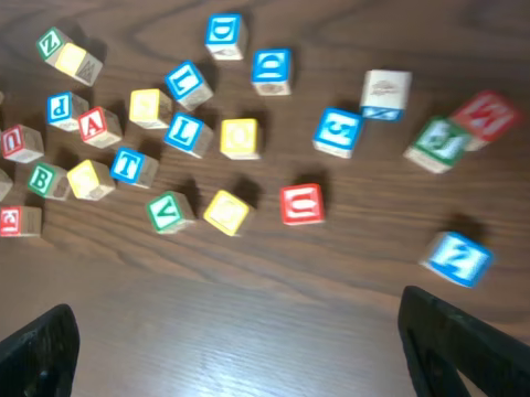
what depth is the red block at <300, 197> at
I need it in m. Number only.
0.29
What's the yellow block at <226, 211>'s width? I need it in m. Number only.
0.03
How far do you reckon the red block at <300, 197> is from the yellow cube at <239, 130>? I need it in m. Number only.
0.08
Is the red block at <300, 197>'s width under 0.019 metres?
nope
